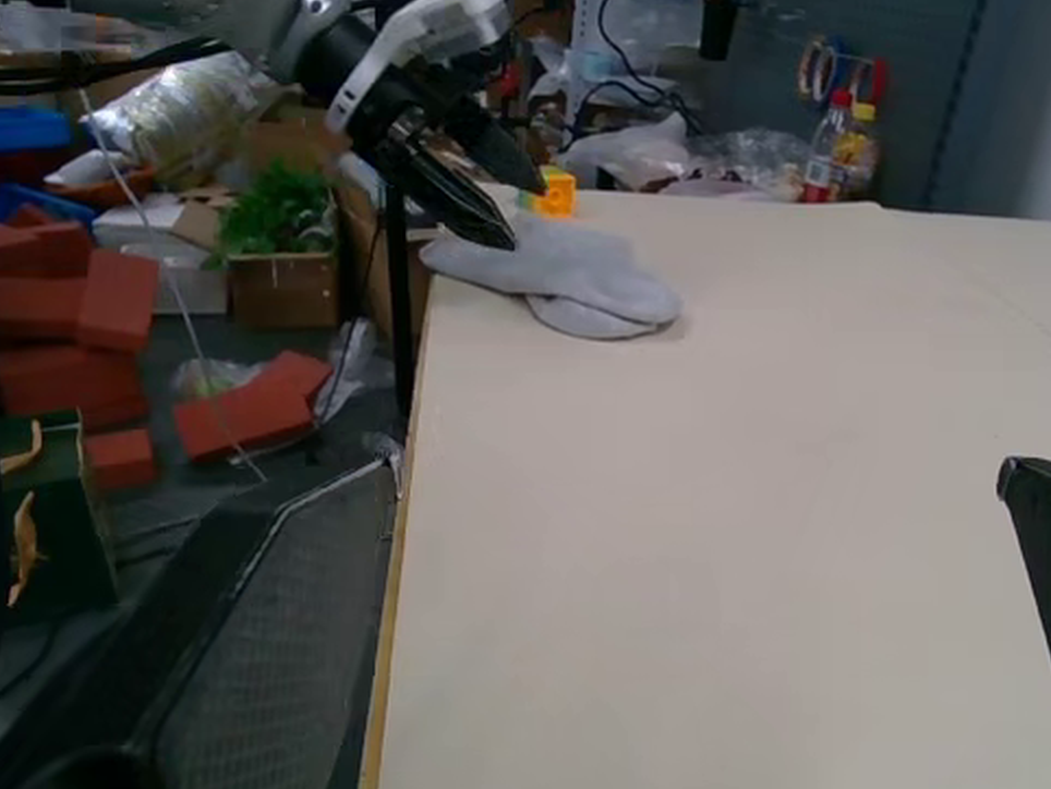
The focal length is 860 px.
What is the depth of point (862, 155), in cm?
118.3
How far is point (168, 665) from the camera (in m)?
0.058
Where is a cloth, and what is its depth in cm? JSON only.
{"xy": [578, 277], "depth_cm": 48.8}
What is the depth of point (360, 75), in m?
0.413
